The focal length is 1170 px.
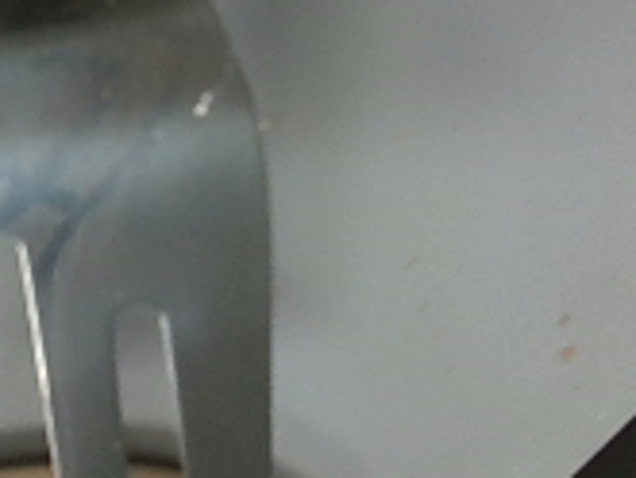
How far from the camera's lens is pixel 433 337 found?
0.194m

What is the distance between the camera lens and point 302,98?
16.0cm

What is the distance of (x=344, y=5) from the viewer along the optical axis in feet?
0.504

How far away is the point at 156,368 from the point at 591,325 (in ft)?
0.240

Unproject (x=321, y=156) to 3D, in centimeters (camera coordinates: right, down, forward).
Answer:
(0.1, -1.2, 16.7)

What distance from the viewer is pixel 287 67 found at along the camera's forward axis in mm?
157

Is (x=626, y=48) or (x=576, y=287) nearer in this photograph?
(x=626, y=48)

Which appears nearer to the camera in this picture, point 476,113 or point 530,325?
point 476,113

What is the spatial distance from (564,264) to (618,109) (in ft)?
0.092

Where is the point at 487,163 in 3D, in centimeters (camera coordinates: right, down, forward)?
(2.5, -1.1, 17.6)

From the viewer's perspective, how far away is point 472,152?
17.4 centimetres

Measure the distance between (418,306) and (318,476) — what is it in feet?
0.125

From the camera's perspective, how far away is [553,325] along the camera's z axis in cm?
19.9

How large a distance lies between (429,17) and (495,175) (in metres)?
0.030

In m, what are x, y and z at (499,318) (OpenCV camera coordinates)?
(0.029, 0.013, 0.195)

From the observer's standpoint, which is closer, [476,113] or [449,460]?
[476,113]

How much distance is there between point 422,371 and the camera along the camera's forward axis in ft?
0.649

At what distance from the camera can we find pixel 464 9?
0.159m

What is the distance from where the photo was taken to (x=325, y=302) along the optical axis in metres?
0.183

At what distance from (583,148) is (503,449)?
0.062 metres

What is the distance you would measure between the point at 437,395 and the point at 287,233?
46 mm
